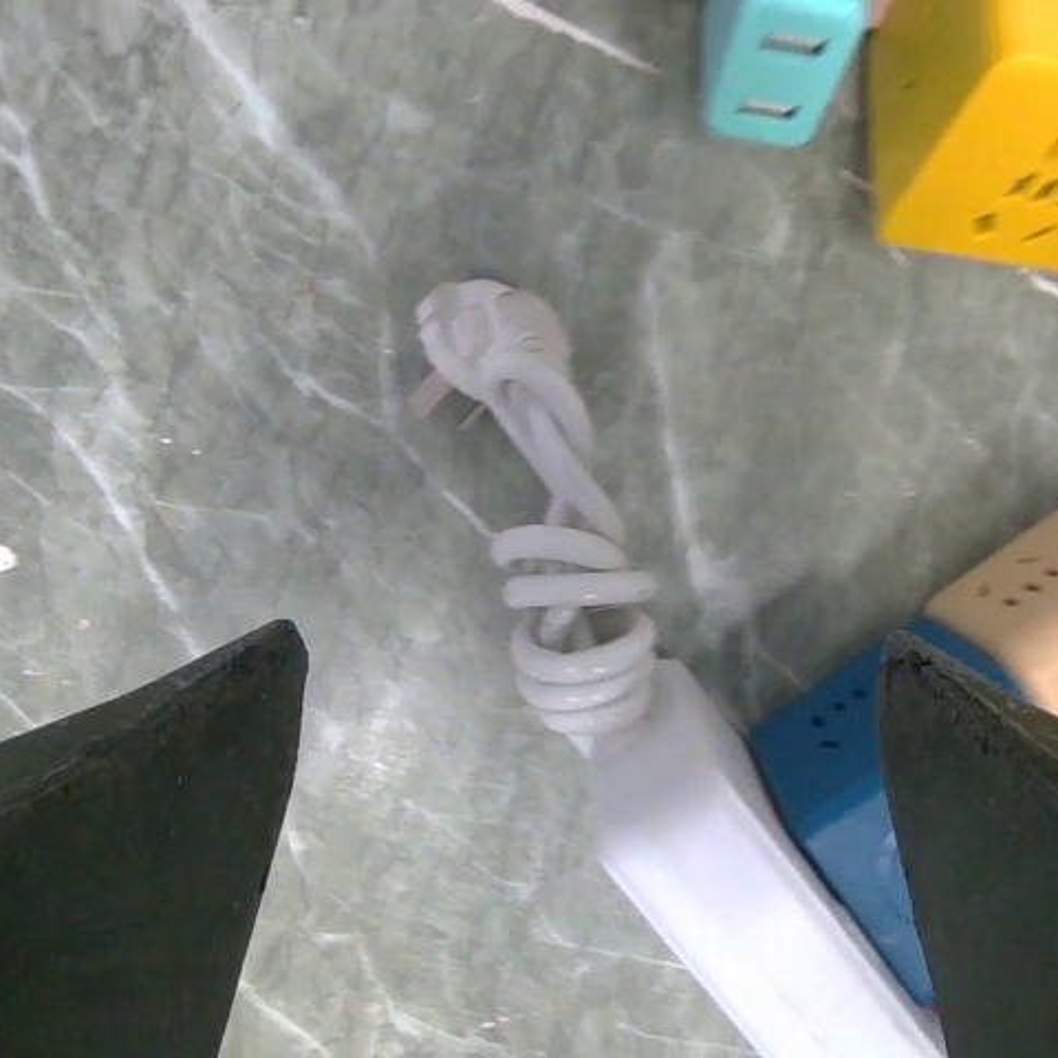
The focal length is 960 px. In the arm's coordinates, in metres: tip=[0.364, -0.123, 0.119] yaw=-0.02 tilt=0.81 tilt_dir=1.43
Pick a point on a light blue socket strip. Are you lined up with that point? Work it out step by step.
Light blue socket strip: pixel (779, 42)
Where the gripper would land, going straight down: (569, 593)
Error right in the image ~ 0.042 m
Error up in the image ~ 0.113 m
Image right, in the arm's axes = (cos(yaw), sin(yaw)) = (cos(-0.02), sin(-0.02)) = (1.000, -0.020)
Image up, in the arm's axes = (-sin(yaw), cos(yaw)) = (0.020, 1.000)
Move = error right * image right + error up * image up = 0.042 * (1.000, -0.020) + 0.113 * (0.020, 1.000) = (0.044, 0.112) m
New position = tip + move = (0.364, -0.123) + (0.044, 0.112) = (0.408, -0.011) m
Distance to move = sqrt(0.044**2 + 0.112**2) = 0.120 m
Lined up (within 0.02 m)? 0.120 >= 0.02, so no
